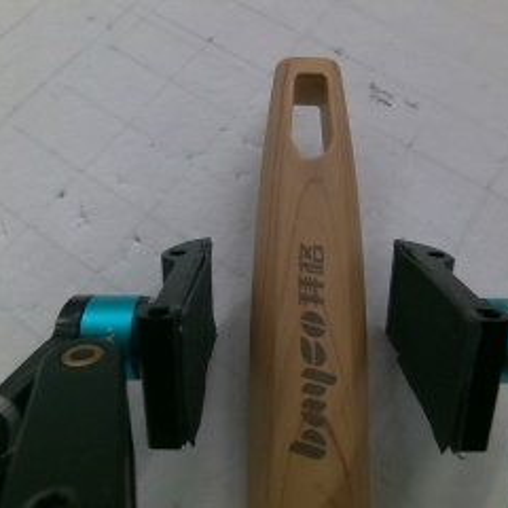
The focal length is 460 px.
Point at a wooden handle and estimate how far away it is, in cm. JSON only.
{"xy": [310, 331], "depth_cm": 8.7}
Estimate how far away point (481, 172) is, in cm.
12.8
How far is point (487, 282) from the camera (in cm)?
11.5
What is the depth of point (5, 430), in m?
0.061
